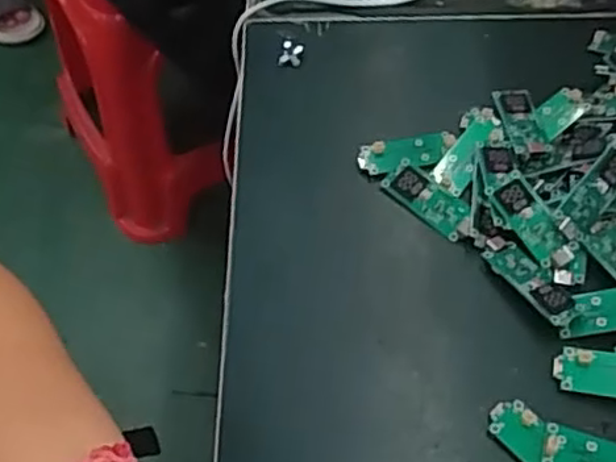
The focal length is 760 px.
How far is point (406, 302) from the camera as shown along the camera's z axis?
1.135 feet

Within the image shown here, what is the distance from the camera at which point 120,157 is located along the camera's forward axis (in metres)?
1.195

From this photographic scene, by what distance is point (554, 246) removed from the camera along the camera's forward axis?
1.138 ft

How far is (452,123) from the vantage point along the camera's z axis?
1.321ft

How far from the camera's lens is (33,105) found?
1764 millimetres

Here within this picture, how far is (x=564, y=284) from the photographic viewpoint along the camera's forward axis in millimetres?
342

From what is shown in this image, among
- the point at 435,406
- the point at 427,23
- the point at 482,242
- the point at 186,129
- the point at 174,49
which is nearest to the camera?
the point at 435,406

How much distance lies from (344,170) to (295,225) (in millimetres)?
42

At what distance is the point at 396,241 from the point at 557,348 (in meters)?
0.087

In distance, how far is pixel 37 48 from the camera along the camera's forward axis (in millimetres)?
1648

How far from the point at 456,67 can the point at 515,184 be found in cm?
10.3

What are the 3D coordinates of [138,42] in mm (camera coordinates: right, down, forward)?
(-233, -259, 1037)

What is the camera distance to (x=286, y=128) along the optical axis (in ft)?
1.350

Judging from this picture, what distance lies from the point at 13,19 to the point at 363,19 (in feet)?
4.206

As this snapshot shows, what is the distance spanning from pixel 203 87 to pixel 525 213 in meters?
0.766

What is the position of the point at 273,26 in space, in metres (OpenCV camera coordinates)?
(-0.021, -0.122, 0.455)

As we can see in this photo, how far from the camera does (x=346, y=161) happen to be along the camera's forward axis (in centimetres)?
39.4

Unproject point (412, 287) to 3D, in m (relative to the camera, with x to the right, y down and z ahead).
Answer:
(0.048, 0.026, 0.351)

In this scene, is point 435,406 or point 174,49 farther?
point 174,49

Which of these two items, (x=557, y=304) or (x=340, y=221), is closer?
(x=557, y=304)

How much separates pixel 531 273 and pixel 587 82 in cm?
12.7

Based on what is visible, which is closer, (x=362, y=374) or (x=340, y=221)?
(x=362, y=374)

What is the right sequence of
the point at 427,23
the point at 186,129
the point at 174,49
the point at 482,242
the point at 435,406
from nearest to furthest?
the point at 435,406
the point at 482,242
the point at 427,23
the point at 174,49
the point at 186,129
